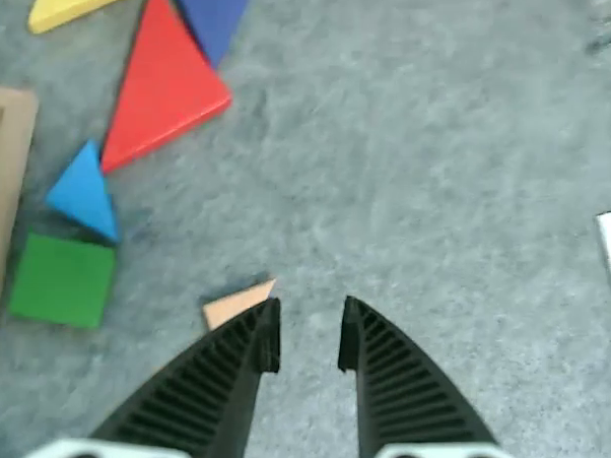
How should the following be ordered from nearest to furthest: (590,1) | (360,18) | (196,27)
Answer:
(196,27), (360,18), (590,1)

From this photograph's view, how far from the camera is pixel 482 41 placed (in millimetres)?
254

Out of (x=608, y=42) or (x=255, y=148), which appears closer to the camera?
(x=255, y=148)

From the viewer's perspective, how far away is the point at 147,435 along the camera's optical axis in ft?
0.253

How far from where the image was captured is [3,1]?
218 millimetres

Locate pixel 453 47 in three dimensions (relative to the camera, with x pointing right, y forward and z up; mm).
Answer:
(81, 252, 100)

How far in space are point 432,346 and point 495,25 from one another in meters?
0.181

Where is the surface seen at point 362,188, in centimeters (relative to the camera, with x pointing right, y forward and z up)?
(2.9, 23.0, 2.1)

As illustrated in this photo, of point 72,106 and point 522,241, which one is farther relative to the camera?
point 522,241

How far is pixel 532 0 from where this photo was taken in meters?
0.264

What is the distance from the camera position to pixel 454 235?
23.4cm

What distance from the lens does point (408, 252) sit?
22.9 cm

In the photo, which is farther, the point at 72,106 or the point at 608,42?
the point at 608,42

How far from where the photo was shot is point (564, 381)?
0.759ft

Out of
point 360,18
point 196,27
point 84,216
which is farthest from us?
point 360,18

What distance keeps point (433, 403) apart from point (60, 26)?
0.766ft

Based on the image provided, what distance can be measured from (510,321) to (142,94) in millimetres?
210

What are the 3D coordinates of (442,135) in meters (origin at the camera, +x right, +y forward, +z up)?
(0.072, 0.242, 0.049)

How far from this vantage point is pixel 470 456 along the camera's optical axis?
74mm

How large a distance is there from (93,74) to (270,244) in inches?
4.57

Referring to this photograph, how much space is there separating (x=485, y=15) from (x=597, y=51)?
71 millimetres

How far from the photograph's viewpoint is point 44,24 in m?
0.214

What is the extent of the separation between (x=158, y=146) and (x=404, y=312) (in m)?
0.143
